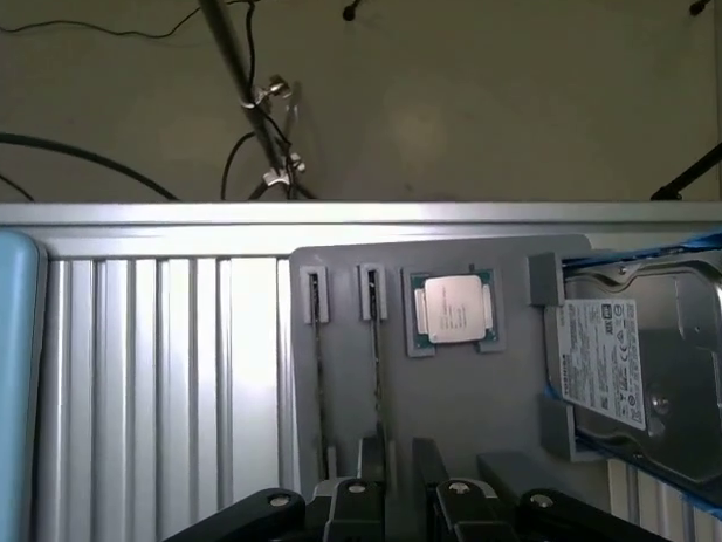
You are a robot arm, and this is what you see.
Give me the range from the camera to pixel (609, 289). Depth: 24 cm.
Pixel (324, 15) from the ribbed tabletop at (251, 368), distance? ~119 cm
Depth to the ribbed tabletop at (251, 368), please. About 30 cm from the camera.
Find the real distance, not the image one, between pixel (609, 289) and the hard drive at (643, 368). ~4 cm
Which one is deeper in the image, the hard drive at (643, 368) or pixel (306, 221)? Pixel (306, 221) is the more distant one.
What distance is pixel (50, 54) from the camera at? Its depth is about 116 cm.
What depth does the camera see pixel (53, 40) at? Approximately 116 cm.
I want to know how far pixel (321, 61) is from the camera. Looks like 121 cm.
